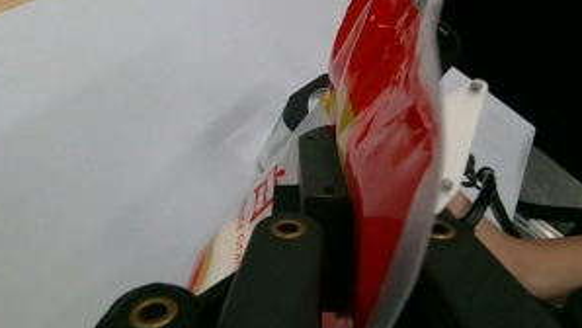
Looking at the spot at (206, 55) and the spot at (309, 32), the one further back is the spot at (309, 32).
distance from the spot at (73, 36) to the spot at (309, 32) is roughly 255 mm
Of the spot at (514, 116) and the spot at (73, 36), the one with the larger depth is the spot at (514, 116).
